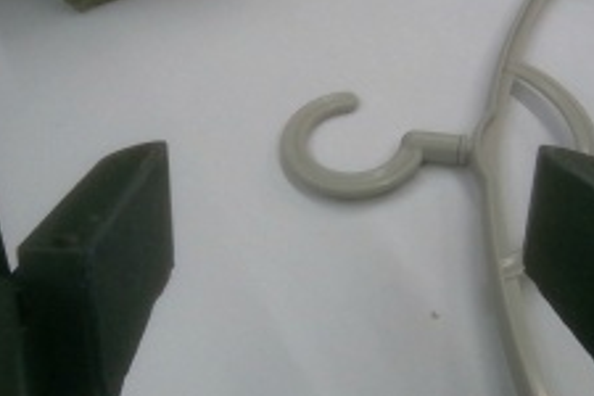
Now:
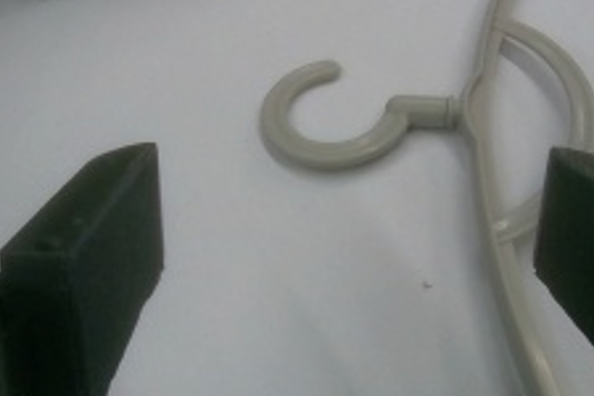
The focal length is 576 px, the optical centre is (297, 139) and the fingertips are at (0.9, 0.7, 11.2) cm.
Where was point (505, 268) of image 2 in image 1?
[510, 303]
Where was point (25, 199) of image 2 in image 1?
[50, 206]
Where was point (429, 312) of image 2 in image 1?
[435, 341]
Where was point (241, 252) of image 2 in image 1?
[257, 273]
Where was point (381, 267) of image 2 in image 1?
[392, 296]
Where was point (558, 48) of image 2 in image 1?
[566, 93]
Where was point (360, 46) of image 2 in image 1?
[378, 80]
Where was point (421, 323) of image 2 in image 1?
[428, 351]
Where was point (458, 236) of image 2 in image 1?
[466, 270]
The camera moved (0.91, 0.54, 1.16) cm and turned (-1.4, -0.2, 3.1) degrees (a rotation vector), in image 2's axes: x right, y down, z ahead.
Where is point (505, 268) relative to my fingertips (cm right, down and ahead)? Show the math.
Match in image 1: (510, 303)
Lens distortion: small
Without the rotation = (510, 303) rotated by (1.4, 0.2, -3.1) degrees = (519, 276)
Shift in x = 519 - 505 = 14 px
Pixels from centre = 519 - 297 = 222 px
Depth = (focal length · move right - pixels from centre · move ahead) / shift = (576 · 0.91 - 222 · 1.16) / 14 = (524.16 - 257.52) / 14 = 266.64 / 14 = 19.0 cm
Right of the camera = (x - centre x) · depth / focal length = (505 - 297) · 19.0 / 576 = 6.9 cm
Down from the camera = (y - centre y) · depth / focal length = (268 - 139) · 19.0 / 576 = 4.3 cm
From the fingertips = (right, down, depth) - fingertips = (6.9, 4.3, 19.0) - (0.9, 0.7, 11.2) = (6.0, 3.6, 7.8) cm
Between the fingers? no
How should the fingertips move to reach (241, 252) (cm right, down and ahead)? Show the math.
Match in image 1: (257, 273)
Lens distortion: small
Without the rotation = (257, 273) rotated by (1.4, 0.2, -3.1) degrees = (266, 260)
Shift in x = 266 - 241 = 25 px
Pixels from centre = 266 - 297 = -31 px
Depth = (focal length · move right - pixels from centre · move ahead) / shift = (576 · 0.91 - (-31) · 1.16) / 25 = (524.16 - (-35.96)) / 25 = 560.12 / 25 = 22.4 cm
Right of the camera = (x - centre x) · depth / focal length = (241 - 297) · 22.4 / 576 = -2.2 cm
Down from the camera = (y - centre y) · depth / focal length = (252 - 139) · 22.4 / 576 = 4.4 cm
From the fingertips = (right, down, depth) - fingertips = (-2.2, 4.4, 22.4) - (0.9, 0.7, 11.2) = (-3.1, 3.7, 11.2) cm
Between the fingers? no
